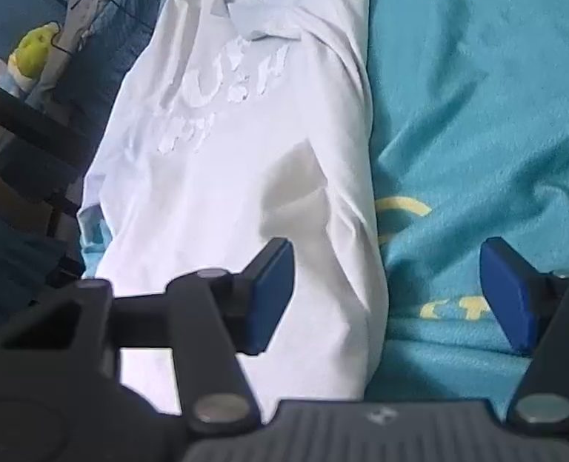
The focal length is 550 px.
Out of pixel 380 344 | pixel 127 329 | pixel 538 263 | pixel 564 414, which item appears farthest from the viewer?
pixel 380 344

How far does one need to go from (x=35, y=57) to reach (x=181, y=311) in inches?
54.47

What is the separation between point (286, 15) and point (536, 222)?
0.279 meters

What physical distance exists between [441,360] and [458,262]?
5.0 cm

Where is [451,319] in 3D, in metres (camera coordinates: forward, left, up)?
(0.242, -0.074, -0.042)

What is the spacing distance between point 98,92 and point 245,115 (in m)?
0.896

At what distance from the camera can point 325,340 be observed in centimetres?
26.4

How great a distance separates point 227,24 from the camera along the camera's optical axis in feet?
1.732

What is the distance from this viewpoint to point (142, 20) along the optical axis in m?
1.106

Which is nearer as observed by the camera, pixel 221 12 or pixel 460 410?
pixel 460 410

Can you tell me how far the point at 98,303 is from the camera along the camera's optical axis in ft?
0.291

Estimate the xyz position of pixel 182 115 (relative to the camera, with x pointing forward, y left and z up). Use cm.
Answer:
(53.0, 10.2, 11.0)

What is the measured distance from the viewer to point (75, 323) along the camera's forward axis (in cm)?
9.0

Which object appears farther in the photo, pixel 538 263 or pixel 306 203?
pixel 306 203

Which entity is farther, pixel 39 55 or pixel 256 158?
pixel 39 55

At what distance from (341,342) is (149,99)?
1.432 feet

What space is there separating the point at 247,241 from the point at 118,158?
0.301 meters

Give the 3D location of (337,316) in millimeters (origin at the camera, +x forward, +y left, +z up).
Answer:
(269, -25, -42)

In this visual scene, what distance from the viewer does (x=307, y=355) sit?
266 mm

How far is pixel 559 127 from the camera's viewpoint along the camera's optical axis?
226mm

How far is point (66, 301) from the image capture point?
8.9 centimetres

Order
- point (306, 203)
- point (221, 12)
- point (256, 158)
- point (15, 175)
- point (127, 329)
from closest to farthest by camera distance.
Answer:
point (127, 329) < point (306, 203) < point (256, 158) < point (221, 12) < point (15, 175)

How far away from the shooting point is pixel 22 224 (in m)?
1.634
